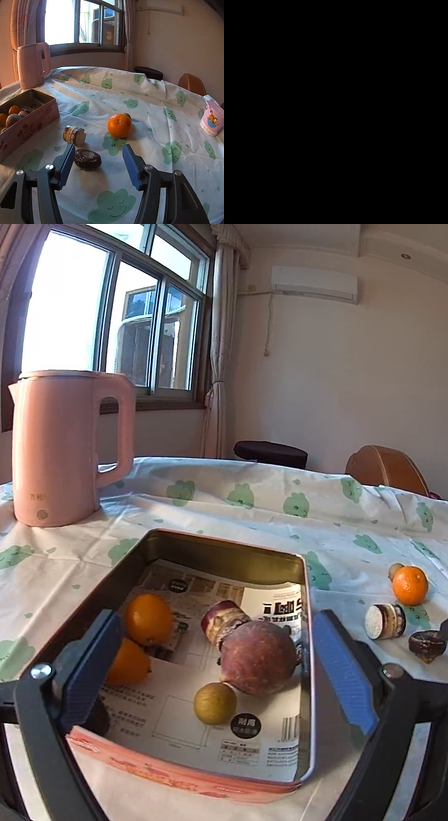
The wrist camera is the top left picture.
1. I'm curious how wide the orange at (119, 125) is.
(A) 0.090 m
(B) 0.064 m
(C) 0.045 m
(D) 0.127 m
C
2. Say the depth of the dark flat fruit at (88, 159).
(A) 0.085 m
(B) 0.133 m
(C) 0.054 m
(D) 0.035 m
B
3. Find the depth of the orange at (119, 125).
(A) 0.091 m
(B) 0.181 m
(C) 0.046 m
B
